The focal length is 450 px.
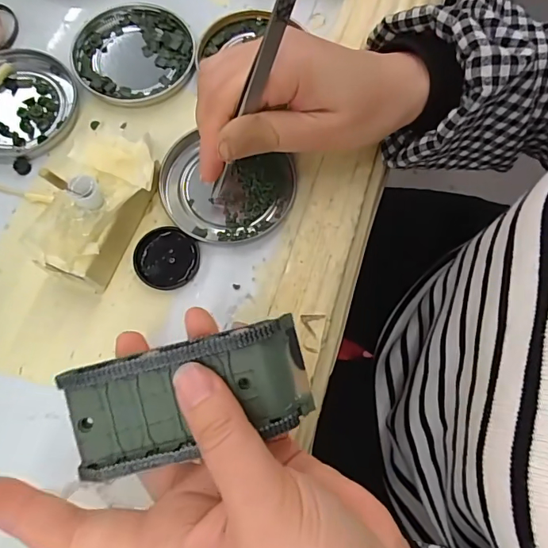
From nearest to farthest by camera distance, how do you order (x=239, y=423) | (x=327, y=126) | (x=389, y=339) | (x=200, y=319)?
(x=239, y=423) < (x=200, y=319) < (x=327, y=126) < (x=389, y=339)

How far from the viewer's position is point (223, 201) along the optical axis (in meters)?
0.271

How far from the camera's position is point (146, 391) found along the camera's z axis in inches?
7.40

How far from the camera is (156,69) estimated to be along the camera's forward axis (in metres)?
0.296

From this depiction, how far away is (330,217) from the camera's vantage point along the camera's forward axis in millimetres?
271

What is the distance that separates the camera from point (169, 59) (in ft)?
0.972

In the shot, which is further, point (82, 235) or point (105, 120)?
point (105, 120)

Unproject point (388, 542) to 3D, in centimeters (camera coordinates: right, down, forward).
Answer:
(4.1, 9.6, 17.4)

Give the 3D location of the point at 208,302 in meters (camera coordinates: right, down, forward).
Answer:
(-0.036, 0.015, 0.256)

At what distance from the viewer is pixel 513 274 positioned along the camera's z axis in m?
0.208

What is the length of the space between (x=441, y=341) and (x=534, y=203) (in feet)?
0.362

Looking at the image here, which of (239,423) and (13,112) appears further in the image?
(13,112)

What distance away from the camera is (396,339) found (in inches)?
15.46

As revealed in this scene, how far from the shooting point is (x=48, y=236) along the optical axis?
22.7 cm

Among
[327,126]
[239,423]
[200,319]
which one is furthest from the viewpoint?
[327,126]

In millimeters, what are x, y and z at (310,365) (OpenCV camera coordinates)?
(20, 48, 250)

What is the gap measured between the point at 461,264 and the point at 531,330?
112 mm

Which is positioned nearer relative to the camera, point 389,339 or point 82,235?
point 82,235

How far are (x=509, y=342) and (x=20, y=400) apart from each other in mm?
238

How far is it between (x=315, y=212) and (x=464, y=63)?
0.114 metres

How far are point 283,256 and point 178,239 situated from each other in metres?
0.061

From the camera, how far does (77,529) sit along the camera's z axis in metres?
0.177

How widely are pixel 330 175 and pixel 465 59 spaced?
0.318 feet
